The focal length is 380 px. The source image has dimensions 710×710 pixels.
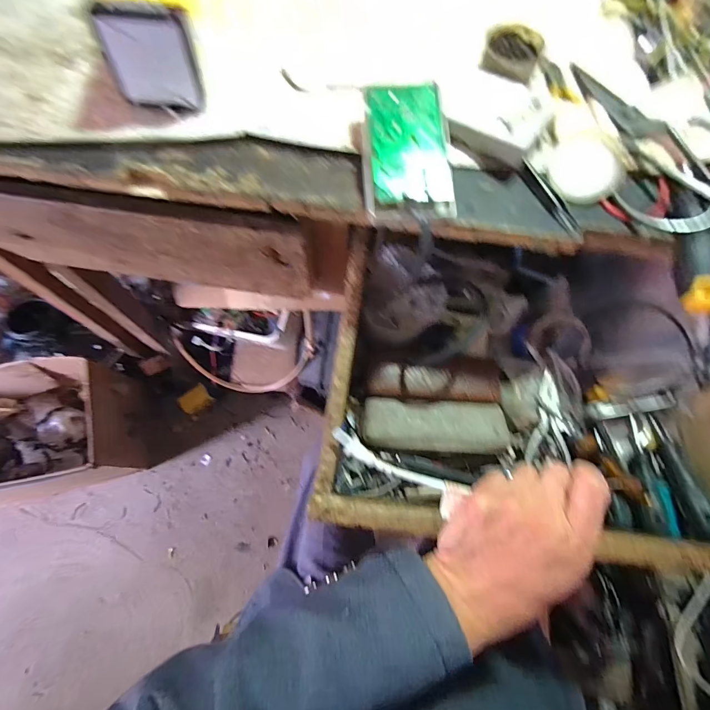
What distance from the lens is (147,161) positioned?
11.80 inches

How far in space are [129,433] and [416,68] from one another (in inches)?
38.38

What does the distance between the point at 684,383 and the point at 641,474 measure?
10.6cm

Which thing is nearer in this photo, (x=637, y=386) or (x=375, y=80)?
(x=375, y=80)

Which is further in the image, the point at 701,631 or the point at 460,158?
the point at 701,631

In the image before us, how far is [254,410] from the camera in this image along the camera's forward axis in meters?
1.077

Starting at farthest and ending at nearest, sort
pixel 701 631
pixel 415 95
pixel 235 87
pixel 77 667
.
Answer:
pixel 77 667 → pixel 701 631 → pixel 235 87 → pixel 415 95

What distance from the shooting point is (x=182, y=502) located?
0.963 m

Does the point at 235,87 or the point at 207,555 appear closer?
the point at 235,87

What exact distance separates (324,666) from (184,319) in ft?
2.567

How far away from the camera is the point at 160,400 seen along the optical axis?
993 mm

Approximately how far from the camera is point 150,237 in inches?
15.72

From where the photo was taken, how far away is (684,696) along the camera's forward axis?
502 millimetres

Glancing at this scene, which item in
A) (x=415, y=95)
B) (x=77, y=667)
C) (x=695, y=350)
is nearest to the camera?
(x=415, y=95)

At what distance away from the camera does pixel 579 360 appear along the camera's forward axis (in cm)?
41.3

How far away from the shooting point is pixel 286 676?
0.238 meters

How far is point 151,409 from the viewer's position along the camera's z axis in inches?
38.82

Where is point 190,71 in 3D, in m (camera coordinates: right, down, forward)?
(-0.128, -0.220, 0.292)

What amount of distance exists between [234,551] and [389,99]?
98.9 cm

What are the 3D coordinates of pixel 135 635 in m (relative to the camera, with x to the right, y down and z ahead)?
(-0.502, 0.642, 0.861)

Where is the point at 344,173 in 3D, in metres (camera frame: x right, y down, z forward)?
(-0.009, -0.148, 0.305)

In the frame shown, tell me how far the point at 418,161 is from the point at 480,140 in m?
0.067

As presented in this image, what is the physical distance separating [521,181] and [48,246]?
0.538 metres
